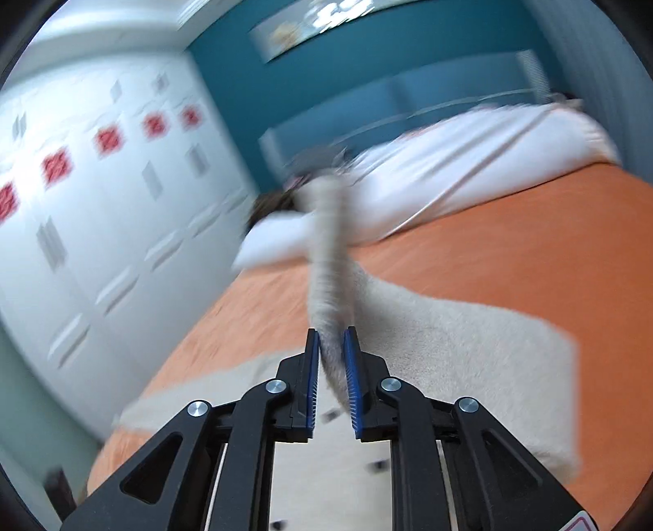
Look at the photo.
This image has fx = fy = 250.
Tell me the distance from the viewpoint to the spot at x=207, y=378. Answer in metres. 0.481 m
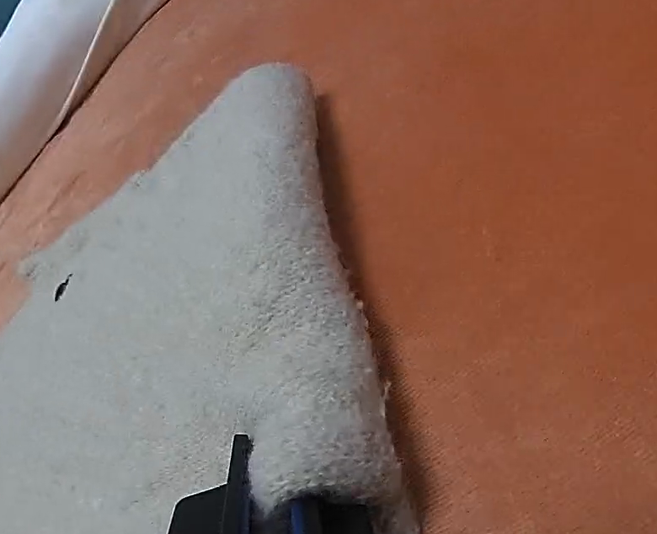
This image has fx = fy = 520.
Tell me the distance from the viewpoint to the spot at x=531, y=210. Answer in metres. 0.128 m
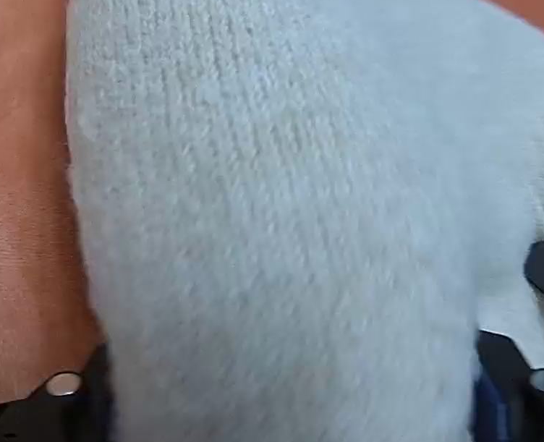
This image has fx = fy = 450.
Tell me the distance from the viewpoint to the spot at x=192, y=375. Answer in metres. 0.078 m
